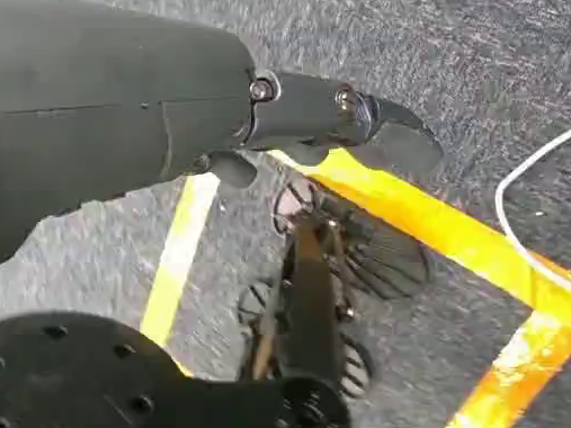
(1) Please tell me the depth of the point at (377, 87) as seen from the camera. Use cm.
Solution: 51 centimeters
(2) Which one is more distant from the lens: the point at (357, 212) or the point at (261, 190)?
Solution: The point at (261, 190)
(3) For this image, determine the depth of the point at (356, 78). Use cm.
Solution: 52 centimeters
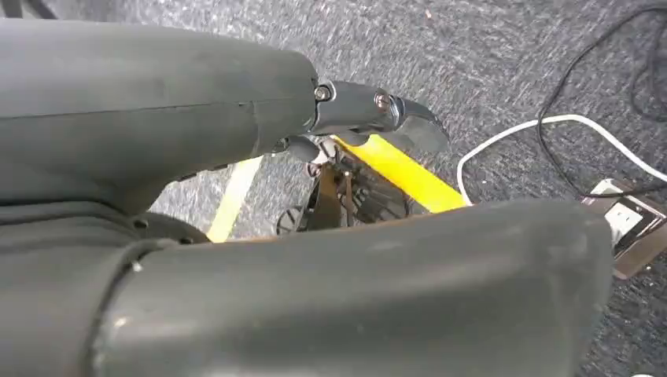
(4) Please tell me the depth of the point at (619, 223) as seen from the camera. Use cm.
Solution: 42 centimeters
(5) For this image, determine the depth of the point at (366, 215). Use cm.
Solution: 55 centimeters
